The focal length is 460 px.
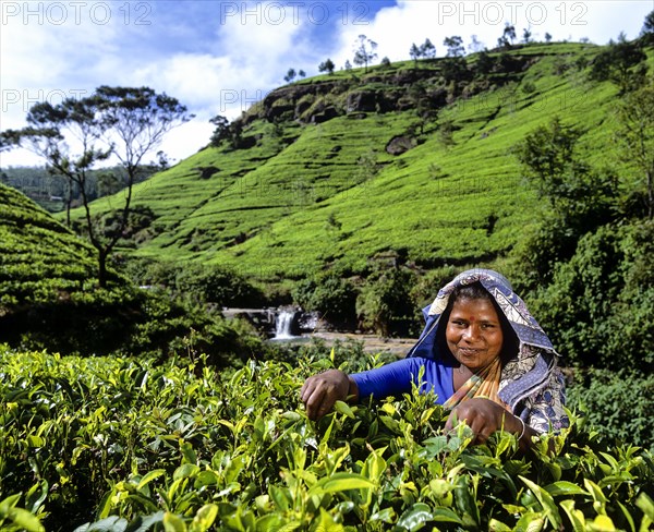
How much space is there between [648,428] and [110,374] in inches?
225

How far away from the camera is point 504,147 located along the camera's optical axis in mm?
39219

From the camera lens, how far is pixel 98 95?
15.9 metres

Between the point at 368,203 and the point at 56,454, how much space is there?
36.5 metres

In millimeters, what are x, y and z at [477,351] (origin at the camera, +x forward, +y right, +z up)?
(1956, 643, -364)

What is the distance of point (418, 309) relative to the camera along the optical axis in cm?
1588

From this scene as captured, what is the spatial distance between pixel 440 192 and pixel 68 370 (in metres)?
33.6

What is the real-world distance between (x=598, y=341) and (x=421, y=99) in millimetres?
65879

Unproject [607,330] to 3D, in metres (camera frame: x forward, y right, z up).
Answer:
(8.96, 5.48, -1.27)

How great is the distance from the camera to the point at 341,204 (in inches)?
1559

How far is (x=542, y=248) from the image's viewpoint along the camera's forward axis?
12055 millimetres

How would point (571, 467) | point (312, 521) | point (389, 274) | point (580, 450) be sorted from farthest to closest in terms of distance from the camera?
point (389, 274)
point (580, 450)
point (571, 467)
point (312, 521)

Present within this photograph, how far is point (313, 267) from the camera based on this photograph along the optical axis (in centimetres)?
2716

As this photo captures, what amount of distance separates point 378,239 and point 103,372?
87.2 ft

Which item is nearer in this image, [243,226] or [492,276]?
[492,276]

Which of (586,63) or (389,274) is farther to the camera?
(586,63)

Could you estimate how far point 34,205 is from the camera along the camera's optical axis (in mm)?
17688

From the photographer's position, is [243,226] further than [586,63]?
No

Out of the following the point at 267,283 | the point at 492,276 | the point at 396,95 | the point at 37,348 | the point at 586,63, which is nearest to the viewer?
the point at 492,276

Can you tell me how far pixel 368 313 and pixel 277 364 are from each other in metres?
15.6

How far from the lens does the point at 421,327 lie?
52.2 ft

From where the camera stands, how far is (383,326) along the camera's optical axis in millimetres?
16844

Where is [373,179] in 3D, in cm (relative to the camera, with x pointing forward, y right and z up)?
(4612, 465, 870)
